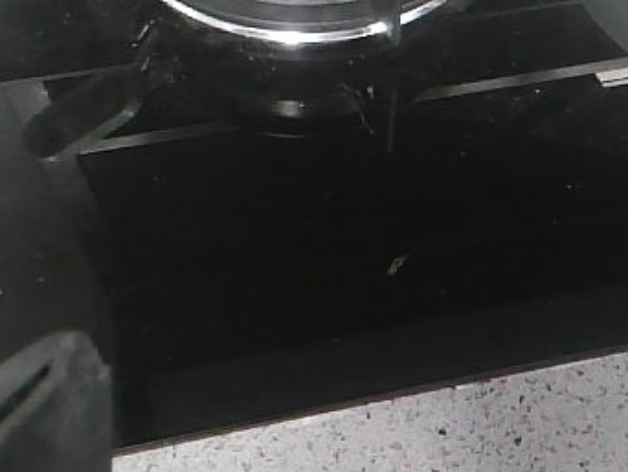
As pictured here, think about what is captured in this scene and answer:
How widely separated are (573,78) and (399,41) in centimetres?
7.4

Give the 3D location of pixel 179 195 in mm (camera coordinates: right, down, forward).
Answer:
(-49, -15, 339)

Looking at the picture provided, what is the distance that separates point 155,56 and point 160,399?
0.147m

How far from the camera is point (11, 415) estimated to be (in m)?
0.088

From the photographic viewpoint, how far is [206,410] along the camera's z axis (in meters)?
0.297

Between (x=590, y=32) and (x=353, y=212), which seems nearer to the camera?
(x=353, y=212)

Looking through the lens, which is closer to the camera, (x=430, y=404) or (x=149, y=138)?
(x=430, y=404)

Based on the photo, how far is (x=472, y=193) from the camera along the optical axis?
0.334m

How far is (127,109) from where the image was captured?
36.1 centimetres

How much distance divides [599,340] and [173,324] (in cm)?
14.6

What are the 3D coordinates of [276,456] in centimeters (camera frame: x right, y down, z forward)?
(-1.2, 7.0, 29.1)

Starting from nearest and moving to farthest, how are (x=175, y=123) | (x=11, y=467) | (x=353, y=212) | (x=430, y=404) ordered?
(x=11, y=467) → (x=430, y=404) → (x=353, y=212) → (x=175, y=123)

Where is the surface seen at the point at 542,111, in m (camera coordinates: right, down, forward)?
(0.091, -0.050, 0.352)

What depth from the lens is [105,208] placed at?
13.31 inches

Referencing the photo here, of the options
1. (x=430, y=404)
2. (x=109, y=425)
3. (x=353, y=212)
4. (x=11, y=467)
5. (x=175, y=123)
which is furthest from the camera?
(x=175, y=123)

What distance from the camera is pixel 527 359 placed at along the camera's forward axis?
0.301 metres

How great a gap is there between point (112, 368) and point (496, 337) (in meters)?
0.128

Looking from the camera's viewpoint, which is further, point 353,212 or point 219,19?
point 219,19

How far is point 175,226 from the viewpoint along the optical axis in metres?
0.332

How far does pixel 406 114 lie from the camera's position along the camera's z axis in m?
0.354

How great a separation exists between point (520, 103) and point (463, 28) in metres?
0.046

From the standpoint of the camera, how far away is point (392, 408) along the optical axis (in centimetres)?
29.7
